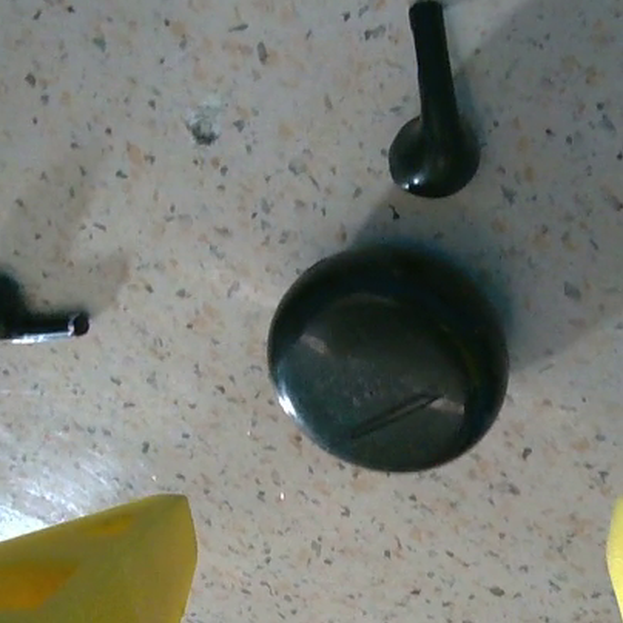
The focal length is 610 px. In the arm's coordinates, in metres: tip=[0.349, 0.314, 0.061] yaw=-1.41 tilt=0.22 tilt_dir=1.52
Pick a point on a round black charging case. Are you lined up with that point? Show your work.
Round black charging case: at (389, 360)
Going straight down, the gripper lands at: (431, 415)
Gap right in the picture ≈ -0.008 m
Gap up in the picture ≈ 0.012 m
Picture right, in the arm's axes = (cos(yaw), sin(yaw)) = (cos(-1.41), sin(-1.41)) = (0.160, -0.987)
Picture up, in the arm's axes = (-sin(yaw), cos(yaw)) = (0.987, 0.160)
Move = gap right × picture right + gap up × picture up = -0.008 × (0.160, -0.987) + 0.012 × (0.987, 0.160) = (0.011, 0.010) m
Target = tip + move = (0.349, 0.314) + (0.011, 0.010) = (0.360, 0.324) m
Length of the move = √(0.011² + 0.010²) = 0.015 m
Lined up (within 0.02 m)? 0.015 < 0.02, so yes
